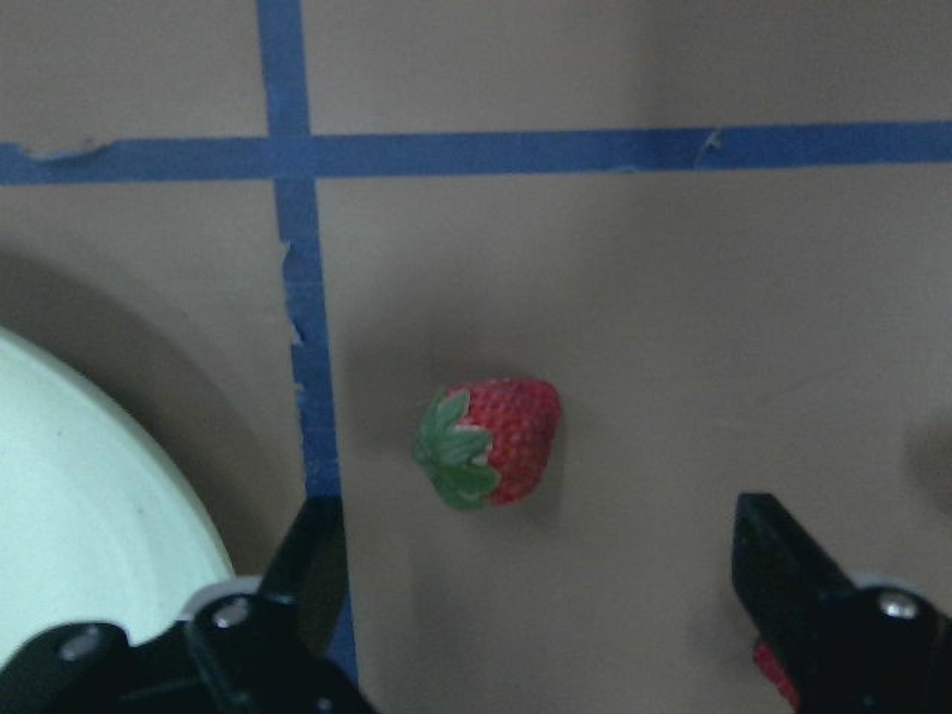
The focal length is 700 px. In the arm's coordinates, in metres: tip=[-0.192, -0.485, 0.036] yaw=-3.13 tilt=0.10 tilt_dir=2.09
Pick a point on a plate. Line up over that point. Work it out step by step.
Plate: at (88, 506)
Going straight down, the gripper lands at: (534, 501)
Gap right in the image ≈ -0.117 m
Gap up in the image ≈ -0.008 m
Image right, in the arm's axes = (cos(yaw), sin(yaw)) = (cos(-3.13), sin(-3.13)) = (-1.000, -0.012)
Image up, in the arm's axes = (-sin(yaw), cos(yaw)) = (0.012, -1.000)
Move = gap right × image right + gap up × image up = -0.117 × (-1.000, -0.012) + (-0.008) × (0.012, -1.000) = (0.117, 0.009) m
Goal = tip + move = (-0.192, -0.485) + (0.117, 0.009) = (-0.075, -0.476) m
Length of the move = √(0.117² + 0.009²) = 0.117 m
Lined up to begin with (within 0.02 m)? 0.117 ≥ 0.02, so no
